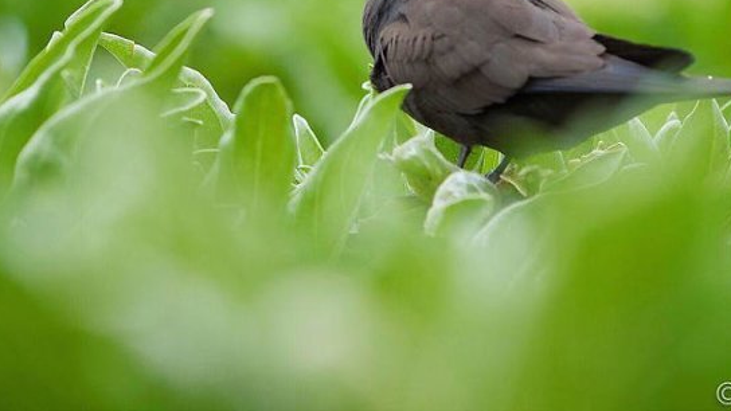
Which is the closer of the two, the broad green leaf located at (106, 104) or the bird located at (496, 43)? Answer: the broad green leaf
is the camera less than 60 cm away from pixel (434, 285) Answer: no
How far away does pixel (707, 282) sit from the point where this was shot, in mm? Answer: 903 mm
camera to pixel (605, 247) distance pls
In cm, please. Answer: 87.8 cm
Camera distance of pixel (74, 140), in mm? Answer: 1012 mm
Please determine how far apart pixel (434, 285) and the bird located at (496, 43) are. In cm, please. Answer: 42.4 cm
